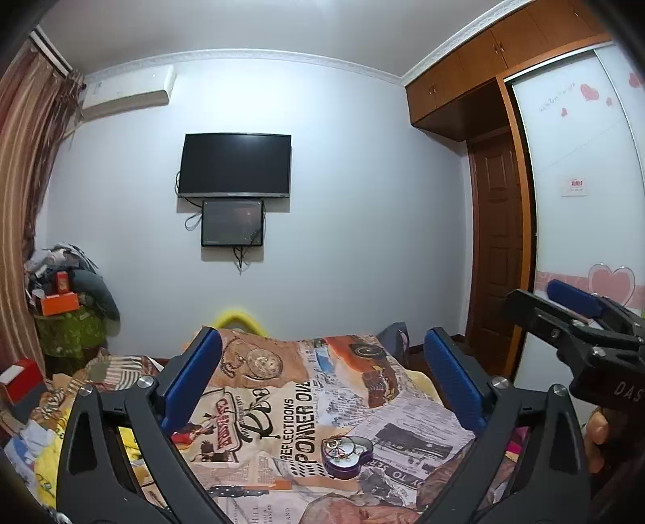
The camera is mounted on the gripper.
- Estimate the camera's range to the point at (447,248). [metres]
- Approx. 2.07 m.
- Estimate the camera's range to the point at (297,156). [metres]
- Approx. 1.62 m.
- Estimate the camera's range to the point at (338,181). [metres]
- Approx. 1.72 m.
